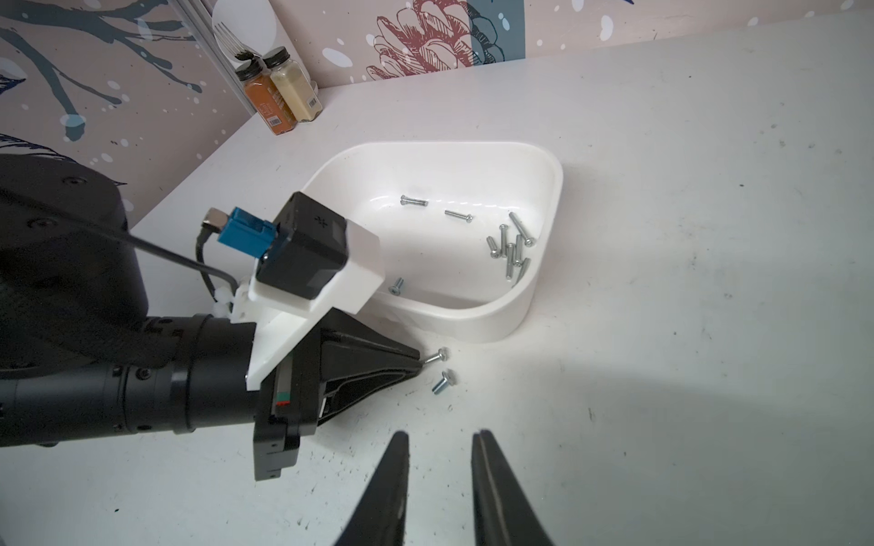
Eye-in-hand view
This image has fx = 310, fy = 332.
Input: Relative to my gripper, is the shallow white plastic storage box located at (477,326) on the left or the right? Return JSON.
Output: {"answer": "right"}
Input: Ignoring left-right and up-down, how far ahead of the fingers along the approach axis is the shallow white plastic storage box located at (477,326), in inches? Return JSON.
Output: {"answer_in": 4}
